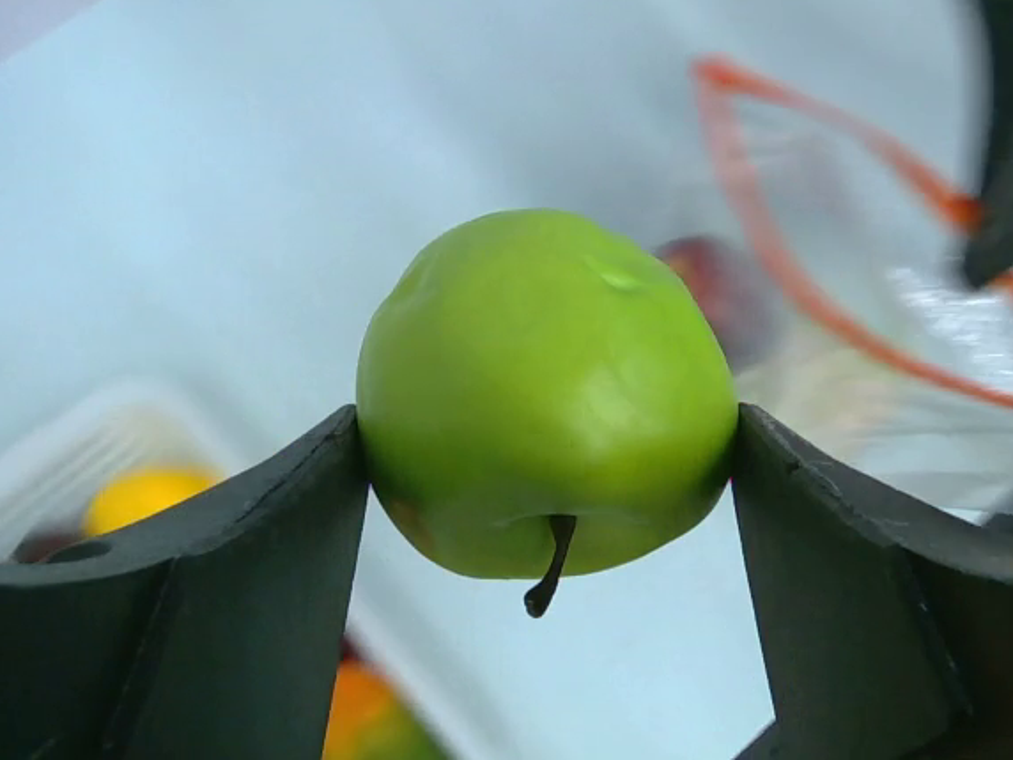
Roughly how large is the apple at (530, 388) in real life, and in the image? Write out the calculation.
True size ≈ 7.3 cm
Endpoints: (443, 234), (628, 561)
Size in the image = √((628 − 443)² + (561 − 234)²) = 376 px
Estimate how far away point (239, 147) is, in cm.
48.7
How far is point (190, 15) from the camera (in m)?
0.504
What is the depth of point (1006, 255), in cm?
27.8
